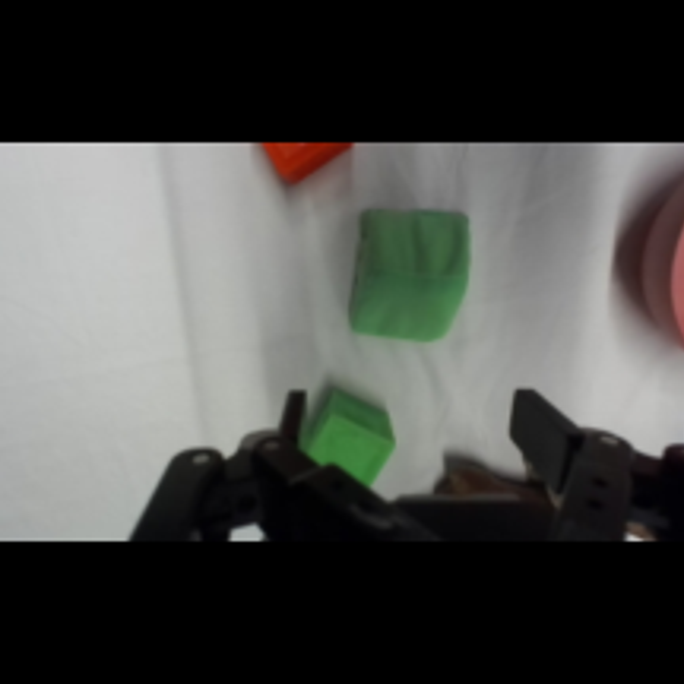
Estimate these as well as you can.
Which of the spot at pixel (134,476) or the spot at pixel (565,216) is the shorter distance from the camera?

spot at pixel (565,216)

Determine the distance from the spot at pixel (505,258) to the spot at pixel (102,448). [mm] Number only.

388

In this photo, does the spot at pixel (106,251) lie less than 500 mm from the point the shot was taken from? (Y/N)

Y.

What's the distance to the spot at pixel (416,334) from the camera position in mm? Number only.

296

